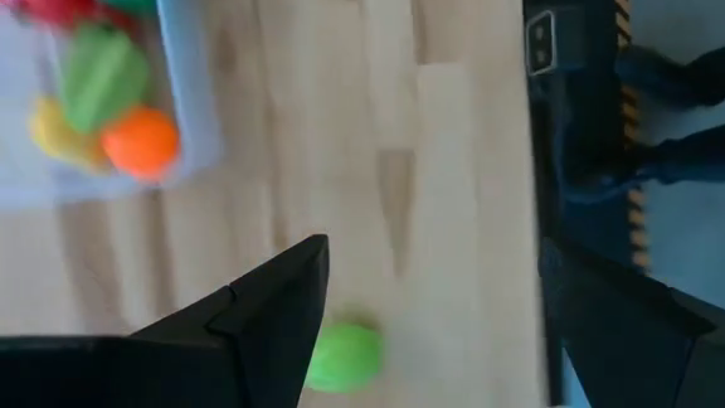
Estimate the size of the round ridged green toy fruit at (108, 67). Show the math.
Real size ~ 7.6 cm
Edge pixels: (92, 132), (118, 30)
Apparent size = sqrt((118 - 92)**2 + (132 - 30)**2) = 105 px
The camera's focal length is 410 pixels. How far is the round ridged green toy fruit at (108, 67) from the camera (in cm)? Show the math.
Depth = focal length * real size / apparent size = 410 * 7.6 / 105 = 29.7 cm
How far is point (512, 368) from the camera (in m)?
0.368
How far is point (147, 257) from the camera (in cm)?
34.3
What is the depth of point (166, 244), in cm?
34.3
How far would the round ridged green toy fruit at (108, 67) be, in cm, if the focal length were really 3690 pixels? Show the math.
Depth = focal length * real size / apparent size = 3690 * 7.6 / 105 = 267.1 cm
